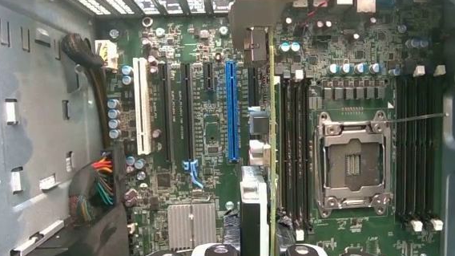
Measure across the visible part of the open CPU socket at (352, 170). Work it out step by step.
Physical size: about 8.3 cm
Edges: (352, 122), (353, 208)
Size in the image = sqrt((353 - 352)^2 + (208 - 122)^2) = 86 px
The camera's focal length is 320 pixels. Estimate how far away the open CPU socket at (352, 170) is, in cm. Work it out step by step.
Distance = focal length * physical size / size in the image = 320 * 8.3 / 86 = 30.9 cm
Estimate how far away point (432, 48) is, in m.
0.30
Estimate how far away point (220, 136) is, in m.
0.30
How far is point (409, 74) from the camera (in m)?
0.30
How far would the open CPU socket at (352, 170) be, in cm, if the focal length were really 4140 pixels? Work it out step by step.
Distance = focal length * physical size / size in the image = 4140 * 8.3 / 86 = 399.6 cm
